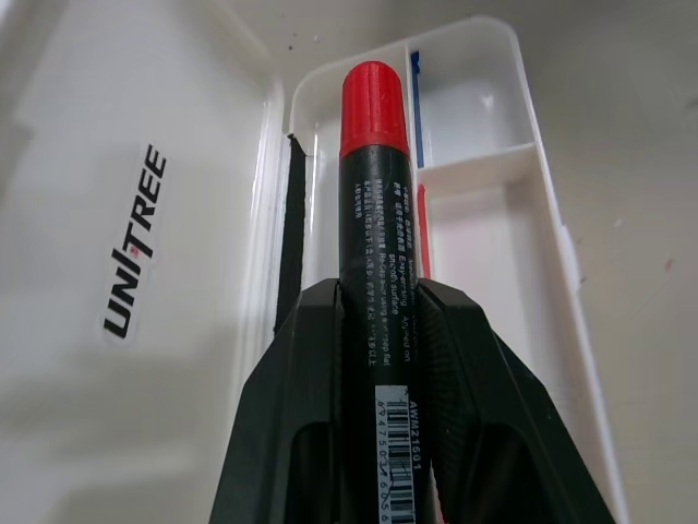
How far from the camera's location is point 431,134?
0.166 metres

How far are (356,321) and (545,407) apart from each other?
0.037 m

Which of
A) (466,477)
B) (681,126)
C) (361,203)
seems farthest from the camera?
(681,126)

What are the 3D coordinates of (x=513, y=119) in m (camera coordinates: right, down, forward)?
(0.059, -0.052, 0.153)

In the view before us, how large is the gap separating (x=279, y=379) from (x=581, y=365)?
86mm

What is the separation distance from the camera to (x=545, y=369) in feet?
0.380

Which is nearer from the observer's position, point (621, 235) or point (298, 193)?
point (621, 235)

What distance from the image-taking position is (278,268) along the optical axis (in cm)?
15.4

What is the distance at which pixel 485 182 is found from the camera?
14.7 centimetres

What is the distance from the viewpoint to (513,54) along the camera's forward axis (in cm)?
16.5

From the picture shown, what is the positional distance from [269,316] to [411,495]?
3.32 inches

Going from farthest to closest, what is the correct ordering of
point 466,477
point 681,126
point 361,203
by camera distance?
point 681,126 > point 361,203 > point 466,477

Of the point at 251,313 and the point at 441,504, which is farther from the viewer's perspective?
the point at 251,313

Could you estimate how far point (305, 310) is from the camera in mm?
76

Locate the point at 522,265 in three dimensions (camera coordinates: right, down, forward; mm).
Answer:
(53, 1, 131)

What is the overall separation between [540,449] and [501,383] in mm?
10

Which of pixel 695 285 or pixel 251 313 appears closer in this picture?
pixel 695 285

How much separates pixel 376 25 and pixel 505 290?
0.498 ft

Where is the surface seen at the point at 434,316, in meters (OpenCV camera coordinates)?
(0.016, 0.010, 0.079)

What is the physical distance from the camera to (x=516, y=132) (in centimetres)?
15.0

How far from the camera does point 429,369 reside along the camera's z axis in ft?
0.261

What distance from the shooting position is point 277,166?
0.181 metres

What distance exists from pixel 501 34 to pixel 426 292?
0.138 m
